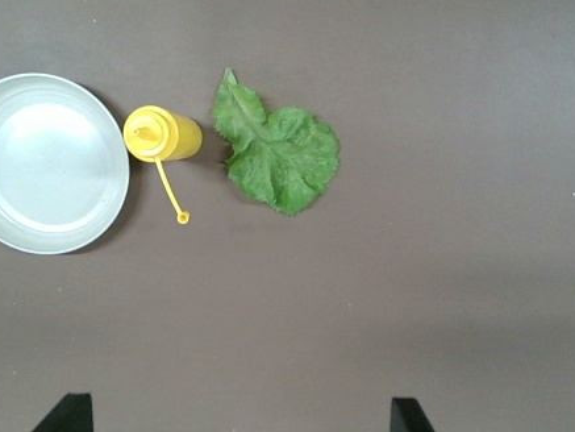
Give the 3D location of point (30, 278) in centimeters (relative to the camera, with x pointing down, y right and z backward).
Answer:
(7.5, -30.6, -59.9)

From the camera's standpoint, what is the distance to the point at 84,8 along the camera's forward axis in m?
0.555

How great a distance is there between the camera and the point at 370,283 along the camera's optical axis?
1.954 ft

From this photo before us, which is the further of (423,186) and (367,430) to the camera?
(367,430)

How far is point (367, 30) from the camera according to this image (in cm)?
55.7

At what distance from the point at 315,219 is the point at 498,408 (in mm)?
322

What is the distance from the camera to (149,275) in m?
0.597

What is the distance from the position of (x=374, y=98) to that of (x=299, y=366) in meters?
0.325

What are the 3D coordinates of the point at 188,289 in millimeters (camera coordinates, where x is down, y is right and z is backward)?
(86, -117, -599)

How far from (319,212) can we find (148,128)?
233 millimetres

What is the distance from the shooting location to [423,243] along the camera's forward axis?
0.589m

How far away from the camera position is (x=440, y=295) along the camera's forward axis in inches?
23.49

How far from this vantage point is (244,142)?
0.561 metres

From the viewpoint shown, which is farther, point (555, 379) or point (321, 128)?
point (555, 379)

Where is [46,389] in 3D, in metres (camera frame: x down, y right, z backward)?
(0.215, -0.298, -0.619)

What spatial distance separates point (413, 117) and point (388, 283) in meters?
0.191

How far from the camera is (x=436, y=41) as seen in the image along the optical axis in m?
0.558

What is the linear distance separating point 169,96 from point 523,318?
0.482 m

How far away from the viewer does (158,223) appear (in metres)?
0.589

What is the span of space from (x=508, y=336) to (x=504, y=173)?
0.634 feet

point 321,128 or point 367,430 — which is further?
point 367,430
